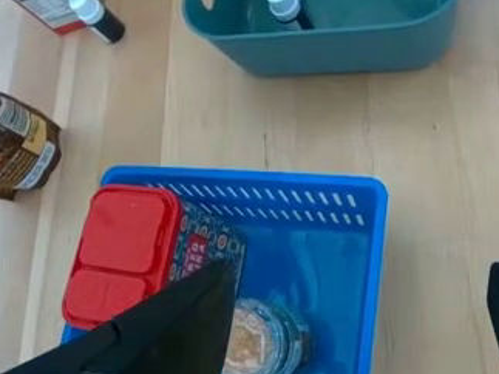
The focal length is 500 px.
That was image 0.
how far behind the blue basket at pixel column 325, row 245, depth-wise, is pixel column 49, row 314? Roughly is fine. 6 cm
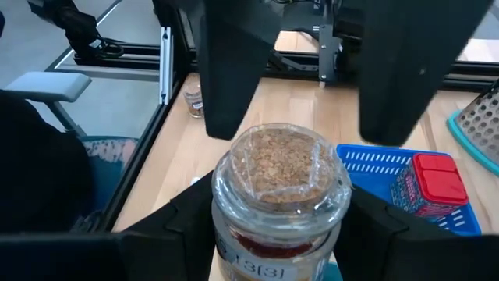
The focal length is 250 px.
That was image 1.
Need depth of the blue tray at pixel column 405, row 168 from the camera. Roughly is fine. 34 cm
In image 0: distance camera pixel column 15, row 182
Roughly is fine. 36 cm
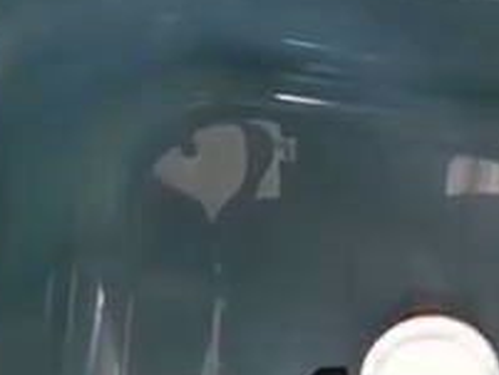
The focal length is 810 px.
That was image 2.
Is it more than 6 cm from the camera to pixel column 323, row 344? Yes
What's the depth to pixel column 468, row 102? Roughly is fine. 12 cm
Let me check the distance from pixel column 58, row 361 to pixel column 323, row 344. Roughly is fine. 4 cm
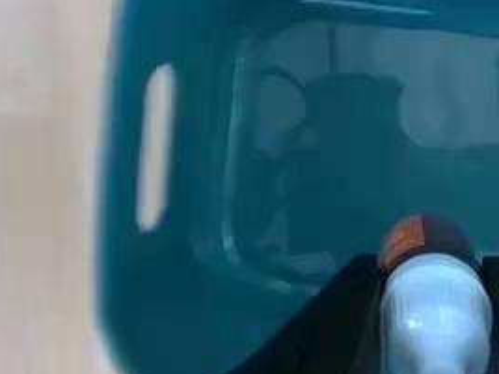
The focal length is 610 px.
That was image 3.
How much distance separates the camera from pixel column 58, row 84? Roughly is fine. 18 cm
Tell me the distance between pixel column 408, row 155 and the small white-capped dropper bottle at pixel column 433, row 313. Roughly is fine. 8 cm
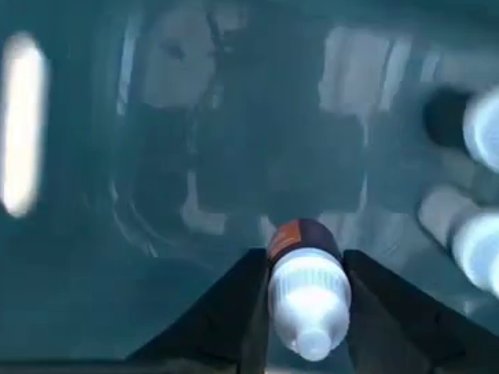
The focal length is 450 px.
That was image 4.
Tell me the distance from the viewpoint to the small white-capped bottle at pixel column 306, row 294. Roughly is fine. 9 cm
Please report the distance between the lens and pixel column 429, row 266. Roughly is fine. 14 cm
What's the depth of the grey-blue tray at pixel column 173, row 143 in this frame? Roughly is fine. 13 cm
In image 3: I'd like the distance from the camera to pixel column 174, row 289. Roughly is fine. 14 cm
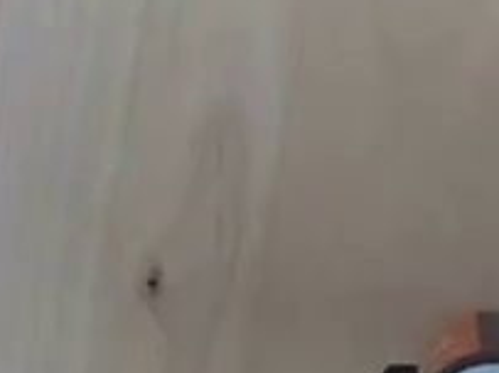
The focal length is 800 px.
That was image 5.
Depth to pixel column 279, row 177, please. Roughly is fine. 12 cm
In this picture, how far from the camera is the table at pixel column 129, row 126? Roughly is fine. 13 cm
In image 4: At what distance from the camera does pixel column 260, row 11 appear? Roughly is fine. 12 cm
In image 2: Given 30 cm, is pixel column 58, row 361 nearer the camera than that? Yes
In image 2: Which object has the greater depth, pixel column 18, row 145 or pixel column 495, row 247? Pixel column 495, row 247
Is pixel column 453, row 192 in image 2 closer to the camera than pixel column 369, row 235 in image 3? Yes
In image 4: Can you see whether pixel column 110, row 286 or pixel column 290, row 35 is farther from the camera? Pixel column 110, row 286
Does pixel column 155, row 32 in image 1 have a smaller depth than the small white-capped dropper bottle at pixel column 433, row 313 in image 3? No
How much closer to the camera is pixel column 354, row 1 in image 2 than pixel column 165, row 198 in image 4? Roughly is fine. 6 cm
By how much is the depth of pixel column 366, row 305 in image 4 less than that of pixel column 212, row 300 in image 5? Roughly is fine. 4 cm
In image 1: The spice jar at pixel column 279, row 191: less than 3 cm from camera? No
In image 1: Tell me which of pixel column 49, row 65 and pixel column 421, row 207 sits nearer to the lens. Pixel column 421, row 207
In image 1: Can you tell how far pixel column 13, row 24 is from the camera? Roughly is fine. 232 cm
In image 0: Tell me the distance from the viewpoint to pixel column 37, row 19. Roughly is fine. 43 cm
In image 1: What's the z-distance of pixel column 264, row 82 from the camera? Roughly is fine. 55 cm
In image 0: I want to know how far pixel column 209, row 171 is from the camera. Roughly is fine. 25 cm
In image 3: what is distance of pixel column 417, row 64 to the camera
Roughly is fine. 16 cm
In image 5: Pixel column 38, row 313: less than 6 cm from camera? No
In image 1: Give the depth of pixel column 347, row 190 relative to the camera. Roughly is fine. 7 cm
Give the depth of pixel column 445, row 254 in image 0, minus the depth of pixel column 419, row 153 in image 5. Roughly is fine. 13 cm
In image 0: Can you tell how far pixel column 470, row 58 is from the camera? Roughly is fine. 28 cm
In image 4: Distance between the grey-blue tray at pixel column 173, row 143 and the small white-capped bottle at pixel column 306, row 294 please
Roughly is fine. 7 cm
